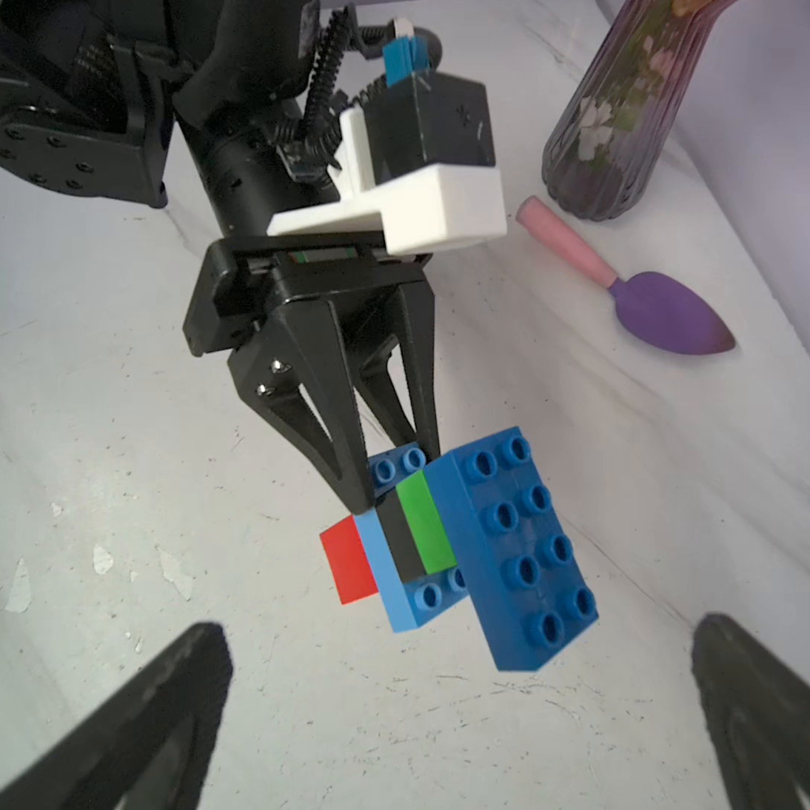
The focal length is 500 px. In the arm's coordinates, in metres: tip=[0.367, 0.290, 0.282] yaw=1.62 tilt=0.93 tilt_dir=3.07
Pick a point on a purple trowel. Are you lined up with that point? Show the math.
Purple trowel: at (664, 312)
Going straight down, the gripper lands at: (393, 632)
Error right in the picture ~ 0.222 m
Error up in the picture ~ 0.235 m
Picture right, in the arm's axes = (cos(yaw), sin(yaw)) = (cos(1.62), sin(1.62)) = (-0.049, 0.999)
Picture up, in the arm's axes = (-sin(yaw), cos(yaw)) = (-0.999, -0.049)
Move = error right * picture right + error up * picture up = 0.222 * (-0.049, 0.999) + 0.235 * (-0.999, -0.049) = (-0.246, 0.210) m
Goal = tip + move = (0.367, 0.290) + (-0.246, 0.210) = (0.121, 0.500) m
Length of the move = sqrt((-0.246)**2 + 0.210**2) = 0.323 m
Lined up (within 0.02 m)? 0.323 >= 0.02, so no
